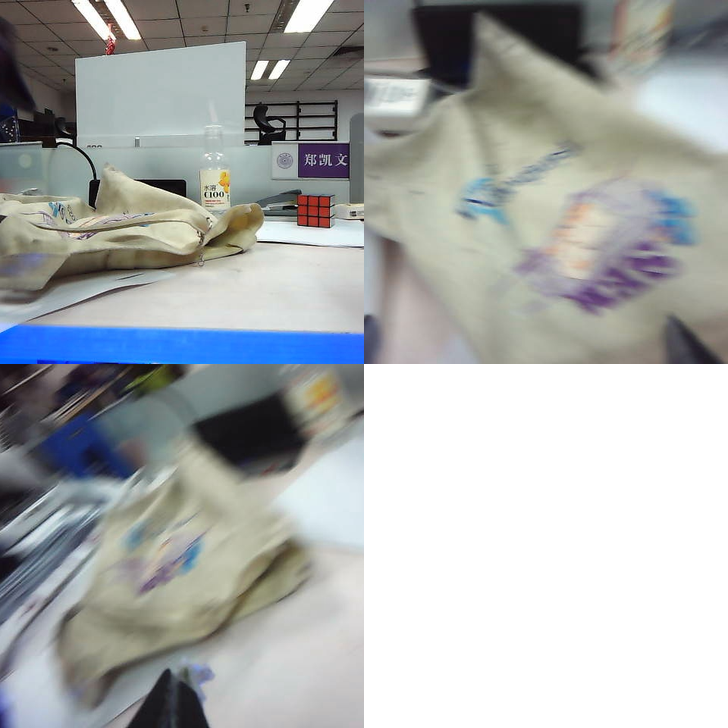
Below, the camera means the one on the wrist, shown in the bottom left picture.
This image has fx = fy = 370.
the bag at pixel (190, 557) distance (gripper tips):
0.373 metres
